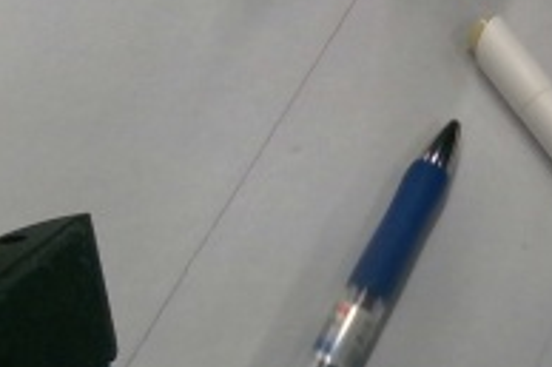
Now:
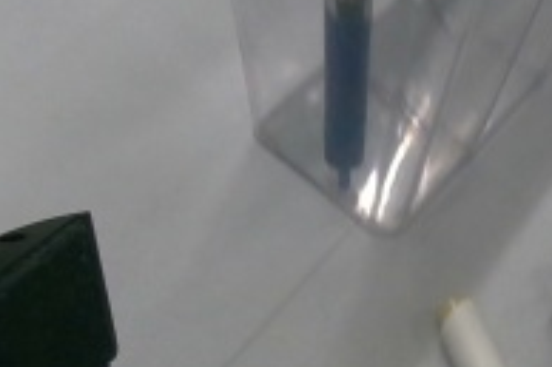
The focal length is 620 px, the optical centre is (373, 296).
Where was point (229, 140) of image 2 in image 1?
out of view
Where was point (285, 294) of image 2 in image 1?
[316, 51]
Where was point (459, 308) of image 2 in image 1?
[490, 24]
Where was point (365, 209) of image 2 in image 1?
out of view
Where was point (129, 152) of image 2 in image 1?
out of view
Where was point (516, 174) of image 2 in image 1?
out of view
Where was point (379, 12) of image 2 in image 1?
out of view
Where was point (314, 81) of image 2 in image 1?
out of view
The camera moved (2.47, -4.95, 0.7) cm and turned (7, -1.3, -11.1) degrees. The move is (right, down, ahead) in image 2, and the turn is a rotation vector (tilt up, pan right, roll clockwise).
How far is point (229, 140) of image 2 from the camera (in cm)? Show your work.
In image 1: out of view, so can't triangulate
Depth by eye ≈ 19.6 cm
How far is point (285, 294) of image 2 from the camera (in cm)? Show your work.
In image 1: (316, 51)
Lens distortion: small
Corrected for the turn = (316, 51) rotated by (-7, 1.3, 11.1) degrees = (371, 130)
Parallax in y = 130 - 294 = -164 px
Pixels from centre = 130 - 296 = -166 px
Depth = (focal length · move down - pixels from centre · move ahead) / parallax = (620 · (-4.95) - (-166) · 0.7) / (-164) = (-3069 - (-116.2)) / (-164) = -2952.8 / (-164) = 18.0 cm
